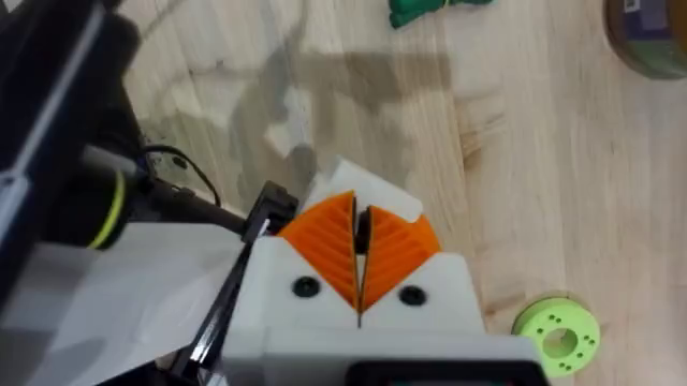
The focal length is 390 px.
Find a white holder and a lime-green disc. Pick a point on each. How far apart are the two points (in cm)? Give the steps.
White holder: at (360, 179), depth ≈ 16.7 cm
Lime-green disc: at (554, 328), depth ≈ 40.9 cm
Gap in the image plane ≈ 25.9 cm
Depth gap = 40.9 - 16.7 = 24.2 cm
Distance = √(gap in the image plane² + depth gap²) = √(25.9² + 24.2²) = 35.4 cm
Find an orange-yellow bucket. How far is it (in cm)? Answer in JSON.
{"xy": [655, 39], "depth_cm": 29.9}
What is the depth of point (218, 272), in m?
0.200
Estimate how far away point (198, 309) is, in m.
0.199
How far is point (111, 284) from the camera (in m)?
0.163
